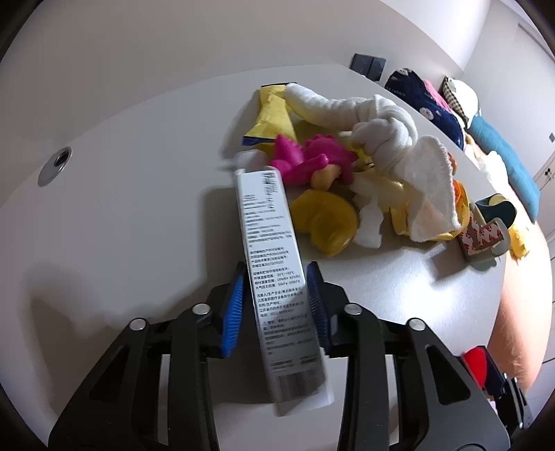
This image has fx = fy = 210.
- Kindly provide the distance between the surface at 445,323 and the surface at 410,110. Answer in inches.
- 14.9 in
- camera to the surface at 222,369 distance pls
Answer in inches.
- 3.8 in
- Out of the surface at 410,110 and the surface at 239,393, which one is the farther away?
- the surface at 410,110
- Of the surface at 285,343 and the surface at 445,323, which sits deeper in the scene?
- the surface at 445,323
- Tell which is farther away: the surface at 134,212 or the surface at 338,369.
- the surface at 134,212
